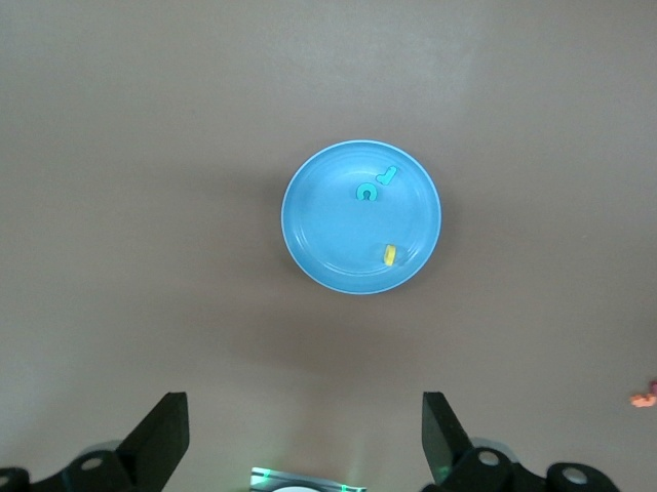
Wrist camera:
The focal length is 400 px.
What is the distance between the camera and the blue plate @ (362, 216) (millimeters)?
511
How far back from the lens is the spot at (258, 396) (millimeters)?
619
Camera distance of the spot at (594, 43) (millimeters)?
438
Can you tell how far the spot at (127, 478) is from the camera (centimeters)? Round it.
10
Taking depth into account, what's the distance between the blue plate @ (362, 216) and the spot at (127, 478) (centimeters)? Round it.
43
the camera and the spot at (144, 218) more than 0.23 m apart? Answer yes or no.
Yes.
